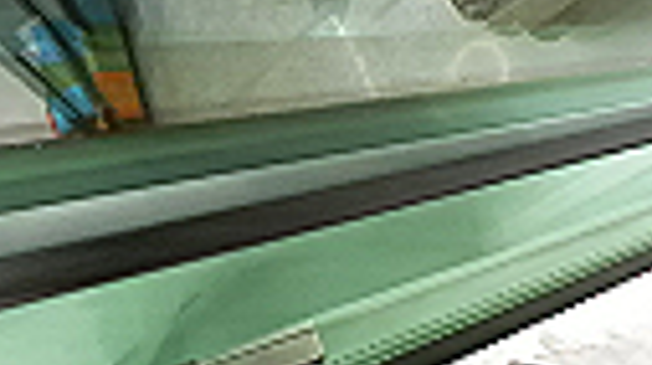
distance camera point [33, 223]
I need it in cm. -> Approximately 17.2 cm.
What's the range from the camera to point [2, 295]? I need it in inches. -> Approximately 6.4 in.
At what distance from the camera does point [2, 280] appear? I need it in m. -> Approximately 0.165 m.
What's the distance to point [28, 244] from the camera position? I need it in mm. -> Approximately 171 mm.
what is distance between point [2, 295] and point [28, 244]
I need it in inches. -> Approximately 0.8 in.
